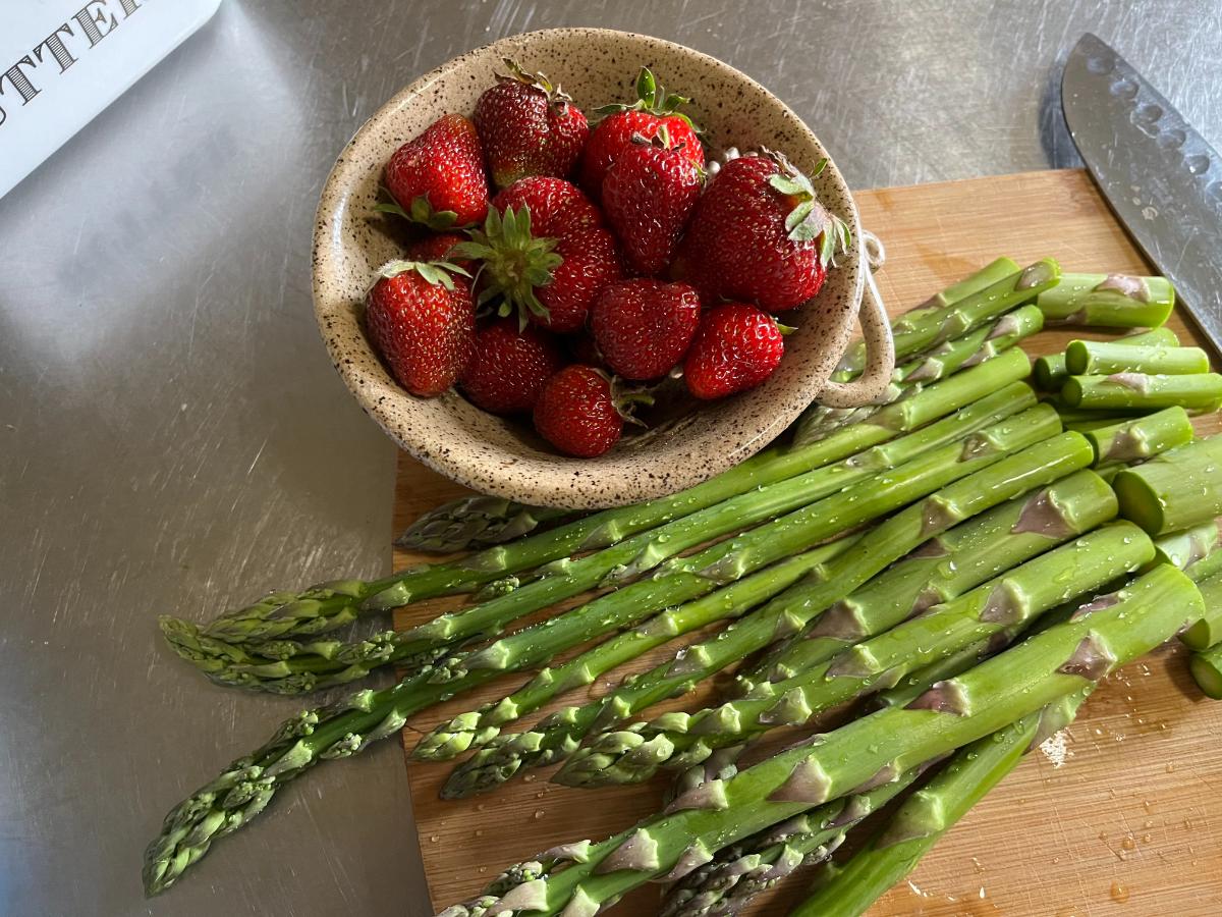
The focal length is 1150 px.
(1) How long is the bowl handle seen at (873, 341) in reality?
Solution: I'd guess 4.1 cm.
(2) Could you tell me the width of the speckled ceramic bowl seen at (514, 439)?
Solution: Around 12.9 cm, I'd say.
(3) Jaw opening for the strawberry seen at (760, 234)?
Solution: Something like 3.7 cm.
